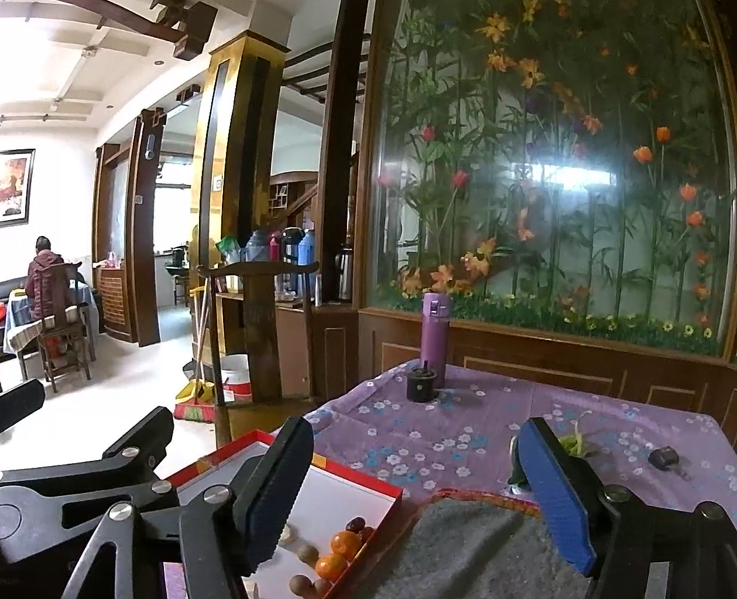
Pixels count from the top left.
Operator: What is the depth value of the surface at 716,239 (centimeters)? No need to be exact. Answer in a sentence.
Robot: The camera sees the surface at 716,239 at a depth of 100 cm.
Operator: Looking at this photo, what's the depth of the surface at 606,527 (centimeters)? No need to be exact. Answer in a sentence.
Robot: Looking through the camera, the surface at 606,527 is about 7 cm away.
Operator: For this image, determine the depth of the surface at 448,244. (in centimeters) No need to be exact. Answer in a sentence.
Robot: From the viewpoint of this photo, the surface at 448,244 is 162 cm away.
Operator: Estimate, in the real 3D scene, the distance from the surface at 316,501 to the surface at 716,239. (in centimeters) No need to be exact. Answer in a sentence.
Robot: The estimated distance from the surface at 716,239 to the surface at 316,501 is 176 cm.
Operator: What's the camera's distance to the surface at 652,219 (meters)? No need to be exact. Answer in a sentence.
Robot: The surface at 652,219 sits 1.15 m from the camera.
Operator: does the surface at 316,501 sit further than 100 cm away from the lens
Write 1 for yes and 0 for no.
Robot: 0
